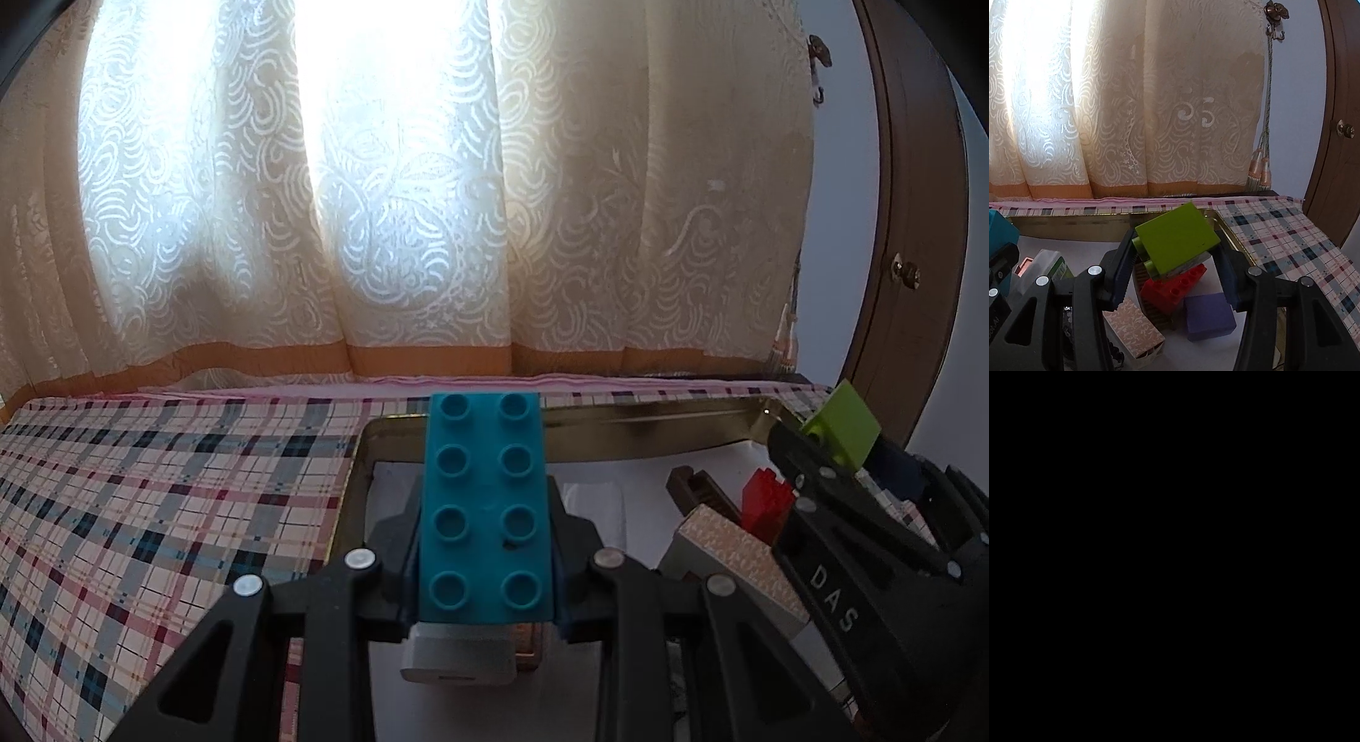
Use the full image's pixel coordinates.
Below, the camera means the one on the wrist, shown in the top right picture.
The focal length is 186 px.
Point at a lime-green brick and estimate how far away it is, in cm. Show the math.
Pixel: (1177, 240)
Edge pixels: (1147, 253), (1208, 221)
Size in pixels = √((1208 - 1147)² + (253 - 221)²) = 69 px
Actual size ≈ 3.8 cm
Distance from the camera = focal length × actual size / size in pixels = 186 × 3.8 / 69 = 10.2 cm
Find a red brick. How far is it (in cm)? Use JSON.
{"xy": [1171, 286], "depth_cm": 13.4}
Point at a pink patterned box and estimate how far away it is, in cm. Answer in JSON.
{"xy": [1135, 330], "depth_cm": 9.3}
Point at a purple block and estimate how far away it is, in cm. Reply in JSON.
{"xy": [1208, 315], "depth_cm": 12.2}
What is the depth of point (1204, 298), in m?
0.138
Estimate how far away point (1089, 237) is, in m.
0.215
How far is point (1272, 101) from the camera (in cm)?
35.4
